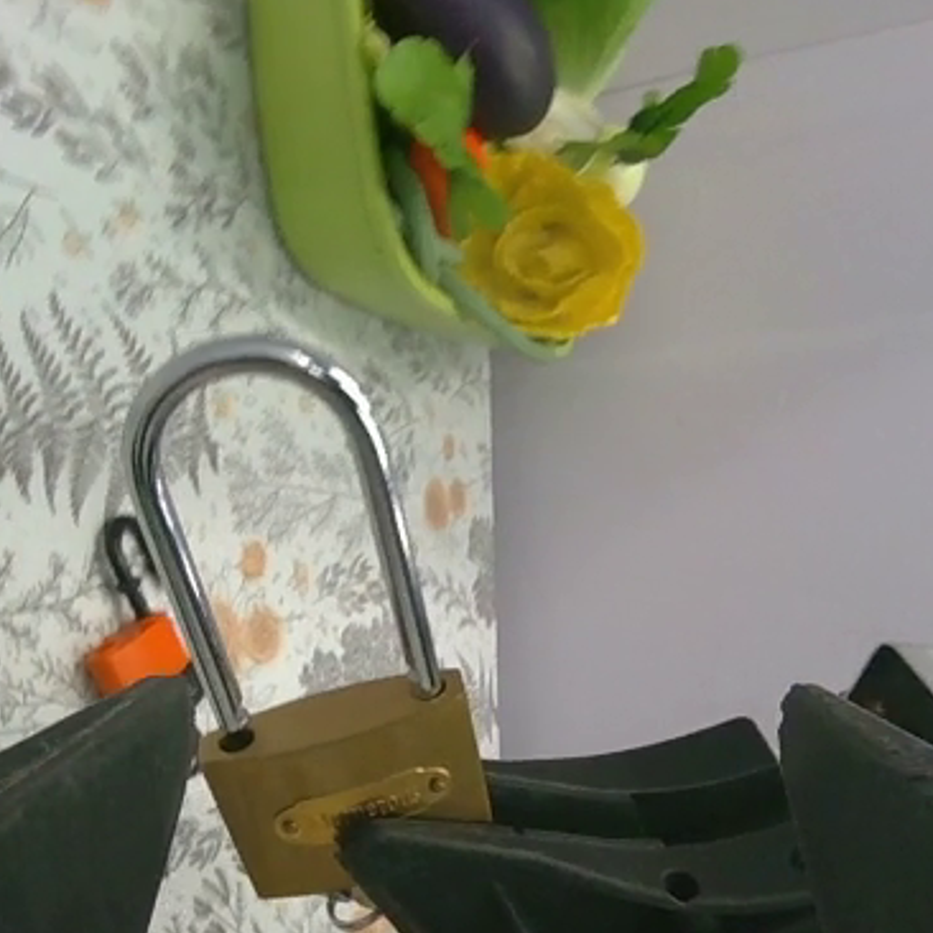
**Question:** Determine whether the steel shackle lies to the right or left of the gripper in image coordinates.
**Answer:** left

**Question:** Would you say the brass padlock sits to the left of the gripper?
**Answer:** yes

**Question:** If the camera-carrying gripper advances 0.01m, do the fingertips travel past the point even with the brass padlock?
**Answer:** no

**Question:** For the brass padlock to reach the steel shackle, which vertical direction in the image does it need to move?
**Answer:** up

